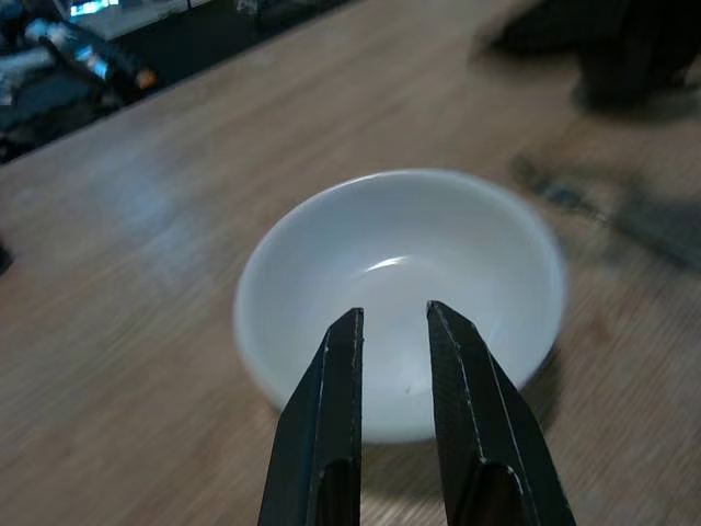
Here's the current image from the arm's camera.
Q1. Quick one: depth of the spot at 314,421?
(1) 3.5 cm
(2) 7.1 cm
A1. (2) 7.1 cm

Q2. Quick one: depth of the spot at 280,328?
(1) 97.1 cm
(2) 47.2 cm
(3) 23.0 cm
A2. (3) 23.0 cm

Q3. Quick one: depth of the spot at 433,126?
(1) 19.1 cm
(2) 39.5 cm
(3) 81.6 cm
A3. (2) 39.5 cm

